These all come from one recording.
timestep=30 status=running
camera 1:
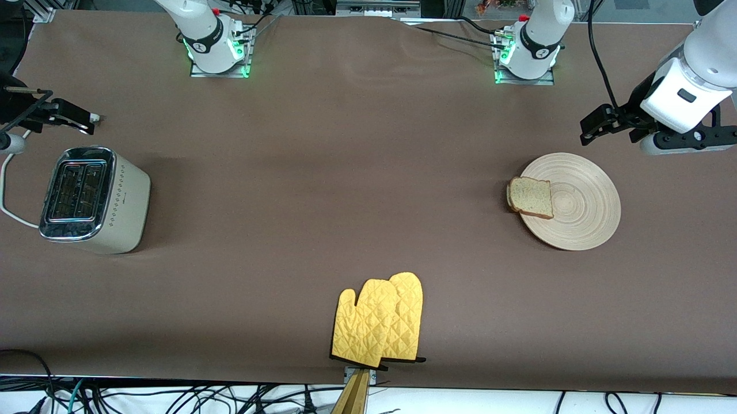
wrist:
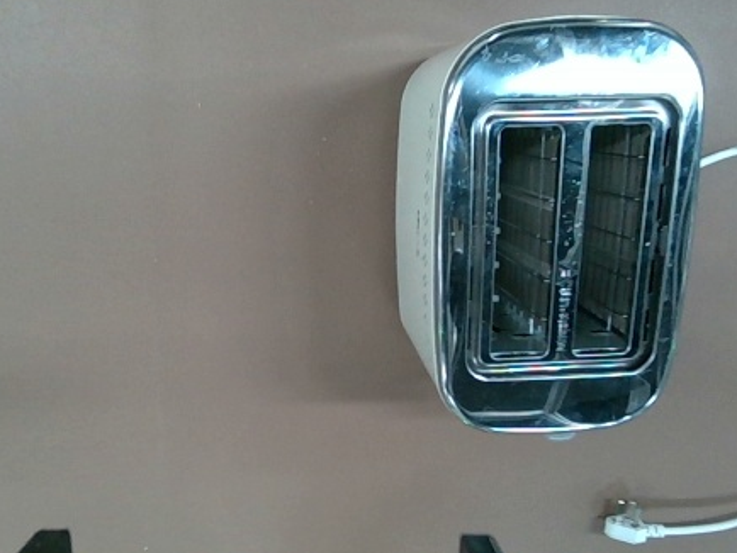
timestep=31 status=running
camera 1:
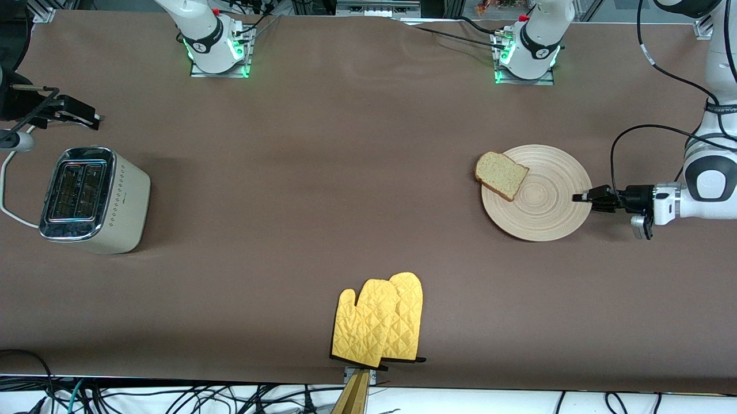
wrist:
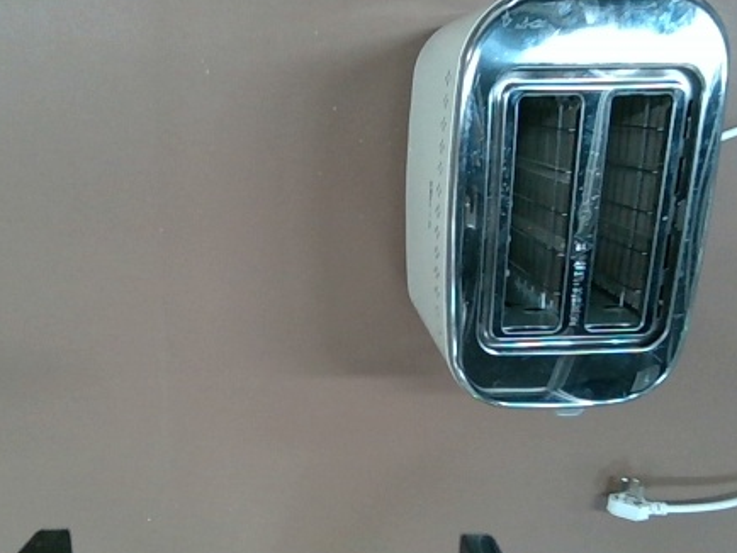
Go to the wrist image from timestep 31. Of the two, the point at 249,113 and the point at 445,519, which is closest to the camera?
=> point at 249,113
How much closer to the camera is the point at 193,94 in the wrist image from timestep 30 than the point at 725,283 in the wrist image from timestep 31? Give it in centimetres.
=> 9.0
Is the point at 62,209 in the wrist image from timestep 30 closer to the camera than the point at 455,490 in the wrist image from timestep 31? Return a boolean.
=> True
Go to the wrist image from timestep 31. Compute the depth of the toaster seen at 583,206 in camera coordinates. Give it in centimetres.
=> 41.2
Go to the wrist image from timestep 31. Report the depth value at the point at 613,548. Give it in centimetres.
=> 68.3
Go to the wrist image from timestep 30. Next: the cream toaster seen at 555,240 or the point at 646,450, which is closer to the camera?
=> cream toaster seen at 555,240
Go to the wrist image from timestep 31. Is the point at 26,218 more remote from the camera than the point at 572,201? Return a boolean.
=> True
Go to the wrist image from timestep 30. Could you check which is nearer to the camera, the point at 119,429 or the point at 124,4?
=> point at 124,4
